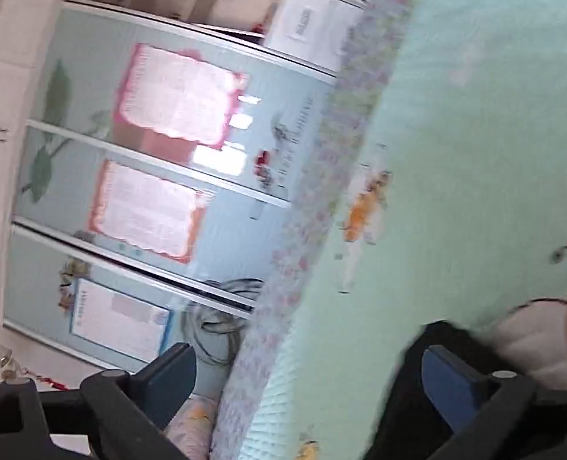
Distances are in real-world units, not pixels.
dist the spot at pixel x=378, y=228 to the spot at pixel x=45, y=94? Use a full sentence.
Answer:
The straight-line distance between the spot at pixel x=378, y=228 and the spot at pixel x=45, y=94 is 8 ft.
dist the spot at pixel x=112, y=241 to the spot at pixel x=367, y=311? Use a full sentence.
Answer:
The straight-line distance between the spot at pixel x=112, y=241 and the spot at pixel x=367, y=311 is 8 ft.
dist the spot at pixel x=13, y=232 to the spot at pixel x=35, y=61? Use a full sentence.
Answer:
The straight-line distance between the spot at pixel x=13, y=232 and the spot at pixel x=35, y=61 is 4 ft.
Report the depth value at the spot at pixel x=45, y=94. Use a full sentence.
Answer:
The distance from the camera to the spot at pixel x=45, y=94 is 7 ft.
